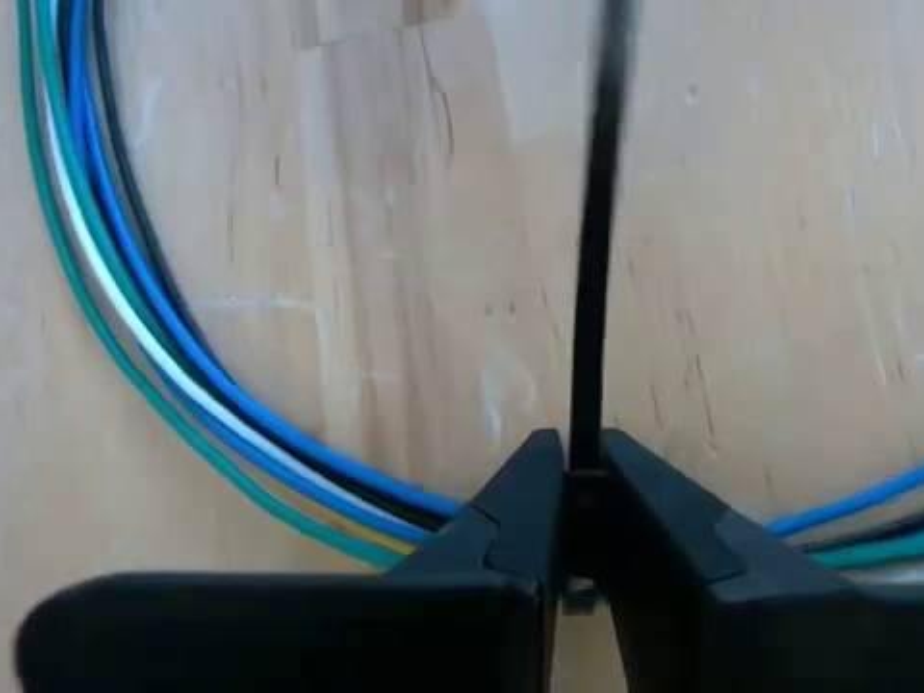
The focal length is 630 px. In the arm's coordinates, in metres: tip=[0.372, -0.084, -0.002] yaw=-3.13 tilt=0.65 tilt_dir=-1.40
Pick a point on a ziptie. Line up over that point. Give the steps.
Ziptie: at (588, 231)
Where the gripper would land: (578, 460)
Offset right in the image ≈ 0.002 m
Offset up in the image ≈ 0.042 m
Image right, in the arm's axes = (cos(yaw), sin(yaw)) = (cos(-3.13), sin(-3.13)) = (-1.000, -0.012)
Image up, in the arm's axes = (-sin(yaw), cos(yaw)) = (0.012, -1.000)
Move = offset right × image right + offset up × image up = 0.002 × (-1.000, -0.012) + 0.042 × (0.012, -1.000) = (-0.001, -0.042) m
Target = tip + move = (0.372, -0.084) + (-0.001, -0.042) = (0.371, -0.126) m
Length of the move = √((-0.001)² + (-0.042)²) = 0.042 m
Lined up before the move (within 0.02 m)? 0.042 ≥ 0.02, so no
